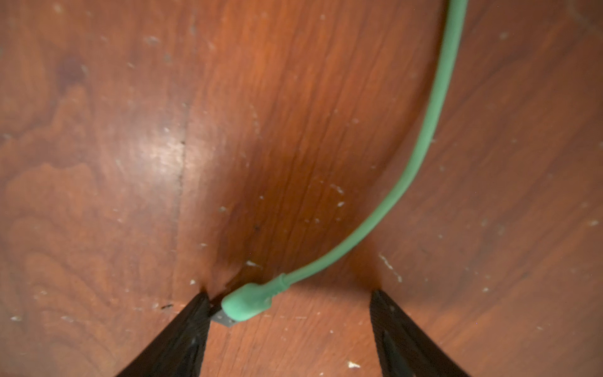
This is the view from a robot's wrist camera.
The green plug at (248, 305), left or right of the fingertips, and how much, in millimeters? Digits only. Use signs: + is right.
-16
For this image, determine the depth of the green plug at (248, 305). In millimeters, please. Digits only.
91
